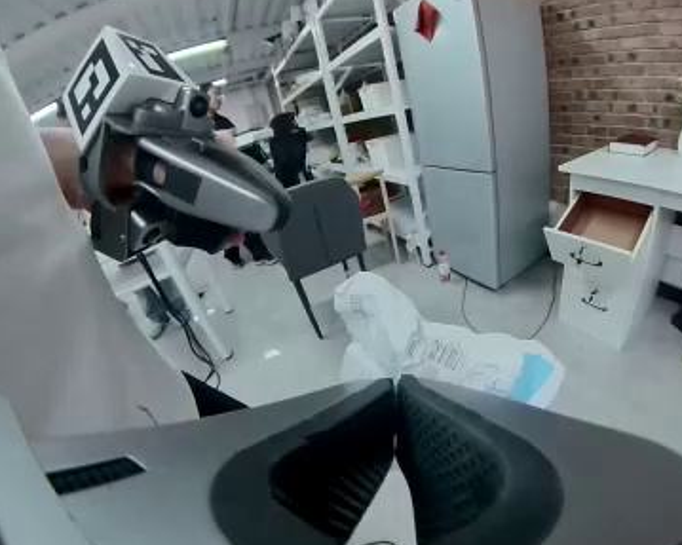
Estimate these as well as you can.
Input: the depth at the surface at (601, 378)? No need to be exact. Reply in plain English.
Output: Roughly 95 centimetres from the viewpoint.
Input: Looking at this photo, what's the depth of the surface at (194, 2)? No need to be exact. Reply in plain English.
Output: 284 centimetres, roughly.
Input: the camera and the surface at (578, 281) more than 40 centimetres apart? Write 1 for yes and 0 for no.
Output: 1
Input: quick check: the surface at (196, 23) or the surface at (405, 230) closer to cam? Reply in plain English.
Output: It looks like the surface at (405, 230) is nearer.
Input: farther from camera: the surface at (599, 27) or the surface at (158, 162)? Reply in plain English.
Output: The surface at (599, 27), it's more distant.
